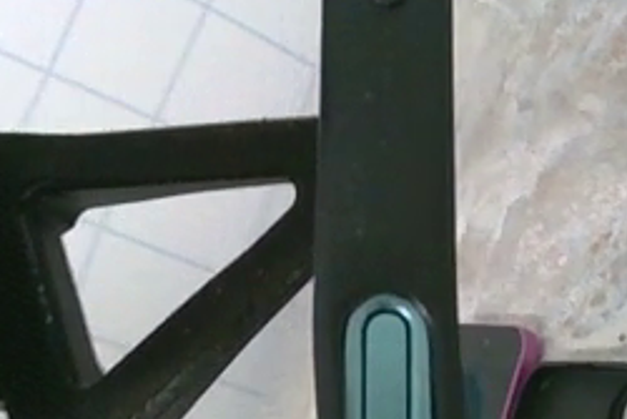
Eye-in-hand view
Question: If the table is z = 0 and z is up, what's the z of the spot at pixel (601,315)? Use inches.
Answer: 0.0 inches

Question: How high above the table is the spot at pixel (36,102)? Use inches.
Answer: 7.8 inches

